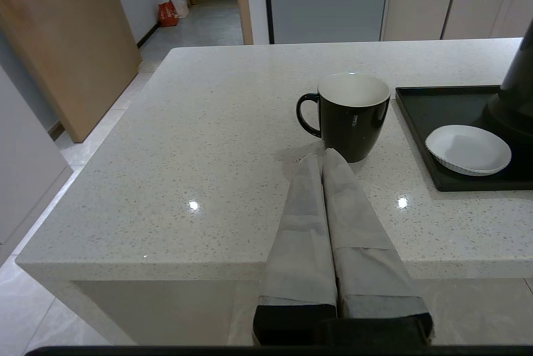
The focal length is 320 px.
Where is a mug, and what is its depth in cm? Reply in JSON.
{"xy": [351, 114], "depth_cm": 38.5}
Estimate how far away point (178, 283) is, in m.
0.37
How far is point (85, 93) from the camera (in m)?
2.11
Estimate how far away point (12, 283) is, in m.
1.35
